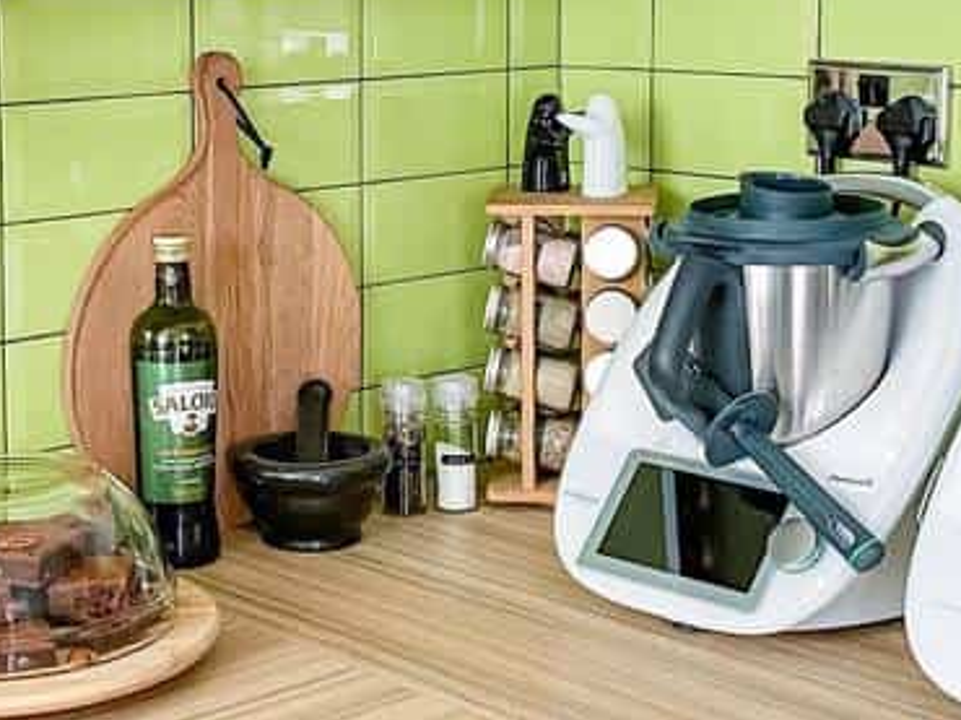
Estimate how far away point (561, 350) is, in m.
2.199
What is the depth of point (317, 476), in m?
2.045
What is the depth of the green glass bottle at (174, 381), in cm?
198.4
